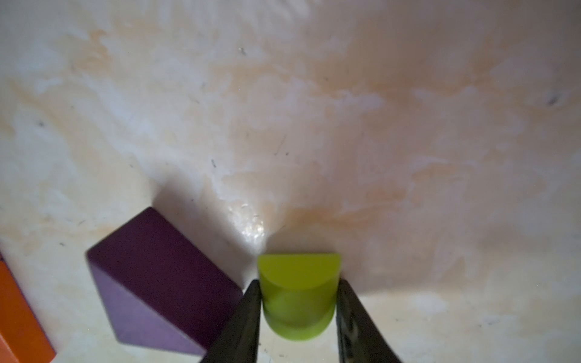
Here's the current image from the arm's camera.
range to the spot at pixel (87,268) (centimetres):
10.8
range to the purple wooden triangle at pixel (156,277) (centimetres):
7.6
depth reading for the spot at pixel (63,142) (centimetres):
8.5
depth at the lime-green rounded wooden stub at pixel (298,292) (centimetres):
8.1
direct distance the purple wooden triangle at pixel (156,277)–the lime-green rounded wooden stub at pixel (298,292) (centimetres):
5.4
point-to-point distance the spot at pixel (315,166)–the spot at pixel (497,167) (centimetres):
6.6
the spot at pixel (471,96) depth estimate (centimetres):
6.8
